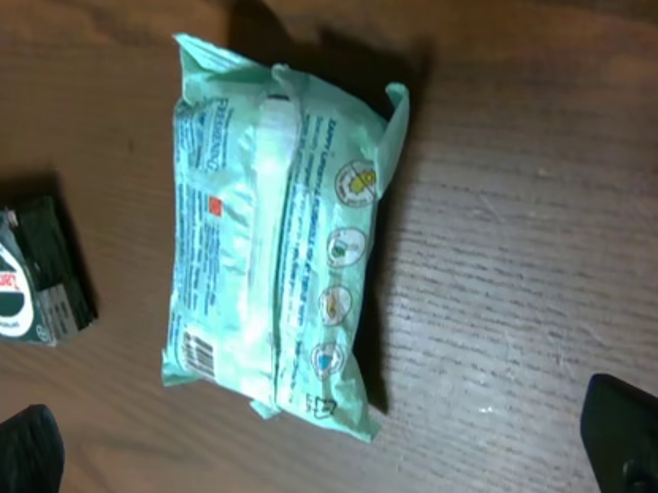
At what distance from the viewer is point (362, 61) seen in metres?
0.146

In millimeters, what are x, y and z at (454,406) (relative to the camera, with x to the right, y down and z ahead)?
(40, 52, 169)

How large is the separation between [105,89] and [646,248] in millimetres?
183

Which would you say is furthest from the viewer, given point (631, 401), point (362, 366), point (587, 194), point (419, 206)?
point (362, 366)

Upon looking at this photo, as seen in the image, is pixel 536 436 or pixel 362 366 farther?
pixel 362 366

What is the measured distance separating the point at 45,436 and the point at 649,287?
0.457ft

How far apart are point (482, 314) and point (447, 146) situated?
0.166 ft

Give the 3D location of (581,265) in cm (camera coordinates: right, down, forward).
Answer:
(6.6, 0.5, 13.8)

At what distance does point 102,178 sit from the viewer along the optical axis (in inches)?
8.10

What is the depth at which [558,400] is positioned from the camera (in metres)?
0.153

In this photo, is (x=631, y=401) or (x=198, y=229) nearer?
(x=631, y=401)

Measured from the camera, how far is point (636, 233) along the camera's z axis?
130 mm

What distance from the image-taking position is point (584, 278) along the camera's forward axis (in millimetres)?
139

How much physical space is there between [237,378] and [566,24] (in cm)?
13.3

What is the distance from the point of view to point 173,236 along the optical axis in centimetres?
19.9

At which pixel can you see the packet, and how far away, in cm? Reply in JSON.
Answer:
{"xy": [278, 251], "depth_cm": 14.2}

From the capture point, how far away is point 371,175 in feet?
0.424

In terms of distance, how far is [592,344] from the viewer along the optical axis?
0.143 m
